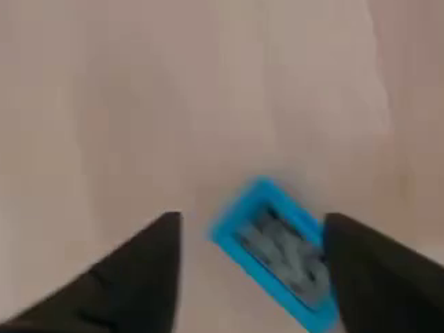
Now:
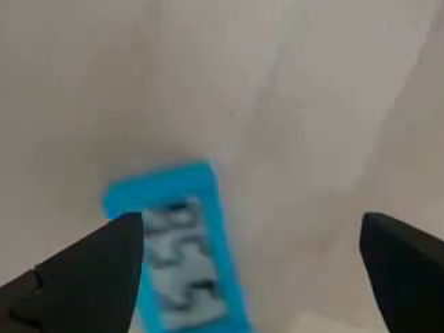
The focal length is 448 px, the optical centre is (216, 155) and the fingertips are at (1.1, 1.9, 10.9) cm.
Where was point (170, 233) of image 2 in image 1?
[266, 234]
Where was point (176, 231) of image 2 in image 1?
[270, 231]
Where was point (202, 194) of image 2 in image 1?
[273, 201]
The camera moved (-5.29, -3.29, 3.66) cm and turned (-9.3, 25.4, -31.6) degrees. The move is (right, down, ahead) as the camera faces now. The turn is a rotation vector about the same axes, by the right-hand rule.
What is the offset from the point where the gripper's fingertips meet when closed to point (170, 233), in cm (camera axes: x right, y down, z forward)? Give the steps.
In image 1: (266, 234)
Lens distortion: small
Corrected for the turn = (266, 234) rotated by (9.3, -25.4, 31.6) degrees = (40, 125)
Shift in x = 40 - 170 = -130 px
Pixels from centre = 40 - 216 = -176 px
Depth = (focal length * move right - pixels from centre * move ahead) / shift = (448 * (-5.29) - (-176) * 3.66) / (-130) = (-2369.92 - (-644.16)) / (-130) = -1725.76 / (-130) = 13.3 cm
Right of the camera = (x - centre x) * depth / focal length = (170 - 216) * 13.3 / 448 = -1.4 cm
Down from the camera = (y - centre y) * depth / focal length = (233 - 155) * 13.3 / 448 = 2.3 cm
From the fingertips = (right, down, depth) - fingertips = (-1.4, 2.3, 13.3) - (1.1, 1.9, 10.9) = (-2.5, 0.4, 2.4) cm
Is that point where the fingertips would close? no
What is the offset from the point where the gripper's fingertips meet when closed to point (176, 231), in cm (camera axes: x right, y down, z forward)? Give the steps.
In image 1: (270, 231)
Lens distortion: small
Corrected for the turn = (270, 231) rotated by (9.3, -25.4, 31.6) degrees = (46, 124)
Shift in x = 46 - 176 = -130 px
Pixels from centre = 46 - 216 = -170 px
Depth = (focal length * move right - pixels from centre * move ahead) / shift = (448 * (-5.29) - (-170) * 3.66) / (-130) = (-2369.92 - (-622.2)) / (-130) = -1747.72 / (-130) = 13.4 cm
Right of the camera = (x - centre x) * depth / focal length = (176 - 216) * 13.4 / 448 = -1.2 cm
Down from the camera = (y - centre y) * depth / focal length = (231 - 155) * 13.4 / 448 = 2.3 cm
From the fingertips = (right, down, depth) - fingertips = (-1.2, 2.3, 13.4) - (1.1, 1.9, 10.9) = (-2.3, 0.4, 2.5) cm
Is that point where the fingertips would close? no
